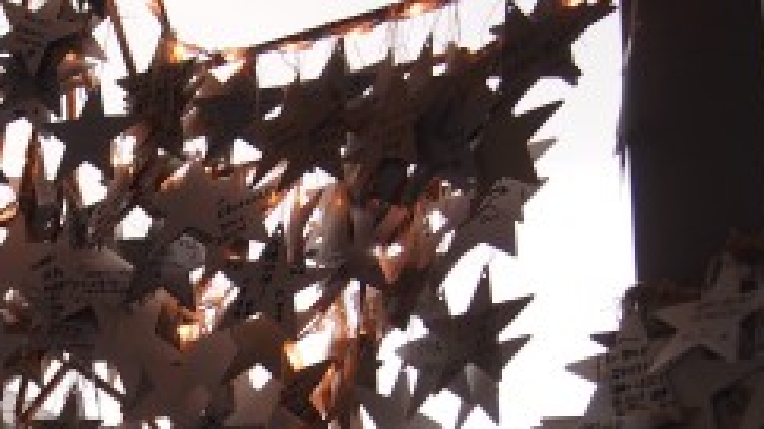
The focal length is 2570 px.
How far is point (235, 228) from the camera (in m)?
2.230
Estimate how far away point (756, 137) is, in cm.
204.8
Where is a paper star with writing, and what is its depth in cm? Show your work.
Position in the image: (468, 351)
Edge pixels: (437, 392), (494, 288)
Apparent span = sqrt((494 - 437)**2 + (392 - 288)**2) = 119 px
True span ~ 9.7 cm
Depth = focal length * true span / apparent span = 2570 * 9.7 / 119 = 209.5 cm
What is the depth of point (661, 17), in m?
2.080
